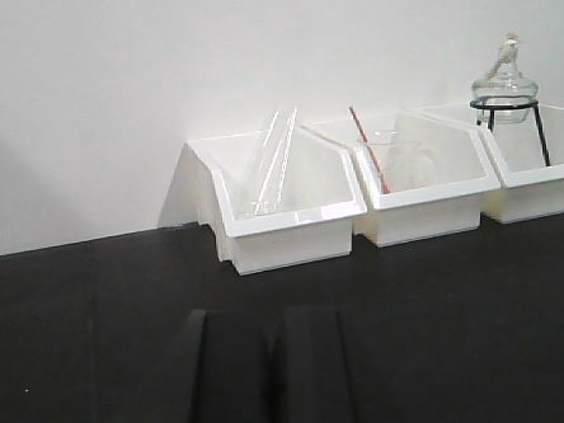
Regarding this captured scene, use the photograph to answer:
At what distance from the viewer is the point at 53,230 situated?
79.5 centimetres

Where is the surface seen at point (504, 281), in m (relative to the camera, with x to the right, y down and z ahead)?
(0.210, 0.066, 0.599)

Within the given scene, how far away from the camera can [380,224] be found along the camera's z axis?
2.262ft

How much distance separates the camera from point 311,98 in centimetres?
84.9

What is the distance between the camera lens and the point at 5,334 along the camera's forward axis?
0.579 meters

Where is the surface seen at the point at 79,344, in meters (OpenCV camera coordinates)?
(-0.177, 0.117, 0.550)

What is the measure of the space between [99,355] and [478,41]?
677 millimetres

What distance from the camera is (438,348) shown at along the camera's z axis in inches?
19.54

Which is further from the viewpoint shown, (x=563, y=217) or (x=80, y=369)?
(x=563, y=217)

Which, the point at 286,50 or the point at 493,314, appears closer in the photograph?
the point at 493,314

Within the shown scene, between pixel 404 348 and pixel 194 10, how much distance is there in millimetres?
493

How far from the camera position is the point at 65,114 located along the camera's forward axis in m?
0.760

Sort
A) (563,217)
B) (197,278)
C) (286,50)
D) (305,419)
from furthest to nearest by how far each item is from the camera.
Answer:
(286,50), (563,217), (197,278), (305,419)

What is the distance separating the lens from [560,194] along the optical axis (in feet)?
2.451

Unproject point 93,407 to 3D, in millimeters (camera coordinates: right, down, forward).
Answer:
(-137, 142, 459)

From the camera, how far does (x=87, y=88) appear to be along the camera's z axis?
0.759 meters

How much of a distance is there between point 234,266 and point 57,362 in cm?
22.1

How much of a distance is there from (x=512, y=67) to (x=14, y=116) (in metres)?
0.607

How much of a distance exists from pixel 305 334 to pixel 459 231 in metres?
0.656

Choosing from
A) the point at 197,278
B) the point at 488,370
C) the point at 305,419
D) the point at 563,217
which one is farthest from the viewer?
the point at 563,217

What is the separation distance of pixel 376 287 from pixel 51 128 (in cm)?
43.9

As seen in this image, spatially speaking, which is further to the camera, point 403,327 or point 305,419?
point 403,327

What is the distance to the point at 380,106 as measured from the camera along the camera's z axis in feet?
2.898
